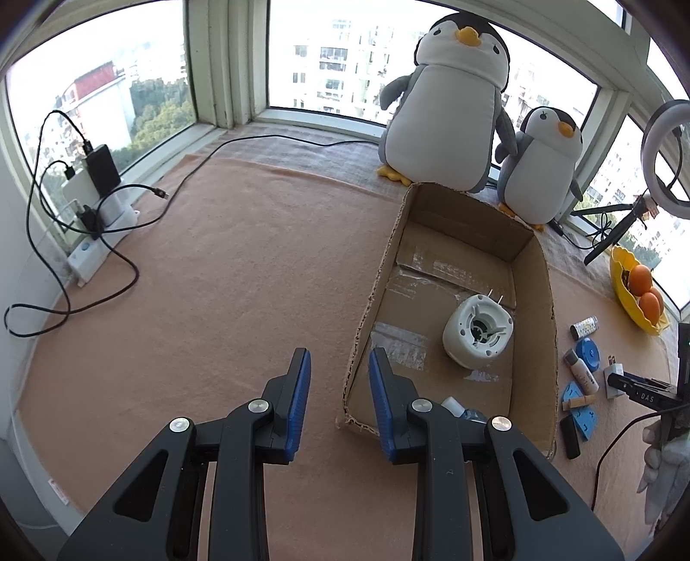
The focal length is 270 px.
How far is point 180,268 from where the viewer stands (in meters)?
0.251

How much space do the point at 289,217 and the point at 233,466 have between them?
0.937ft

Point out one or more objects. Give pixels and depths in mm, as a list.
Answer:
- cardboard box (533,311): 221 mm

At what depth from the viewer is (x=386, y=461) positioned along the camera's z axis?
0.561 feet

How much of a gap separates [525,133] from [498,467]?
1.461 feet

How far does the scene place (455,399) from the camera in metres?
0.199

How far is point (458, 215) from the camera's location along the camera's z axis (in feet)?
0.944

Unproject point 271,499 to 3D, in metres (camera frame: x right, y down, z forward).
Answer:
(-0.051, 0.157, 0.145)

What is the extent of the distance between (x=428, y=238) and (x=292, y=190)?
0.611 feet

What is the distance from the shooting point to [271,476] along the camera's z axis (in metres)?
0.157

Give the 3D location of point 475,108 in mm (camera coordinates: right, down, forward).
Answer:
(180, -238, 261)

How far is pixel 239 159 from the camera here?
38.1 cm

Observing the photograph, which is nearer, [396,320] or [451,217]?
[396,320]

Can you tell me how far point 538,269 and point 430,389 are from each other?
0.178m

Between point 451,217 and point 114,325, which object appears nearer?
point 114,325

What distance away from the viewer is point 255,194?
1.070ft

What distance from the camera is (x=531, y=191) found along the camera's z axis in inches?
12.67

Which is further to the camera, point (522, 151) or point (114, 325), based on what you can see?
point (522, 151)
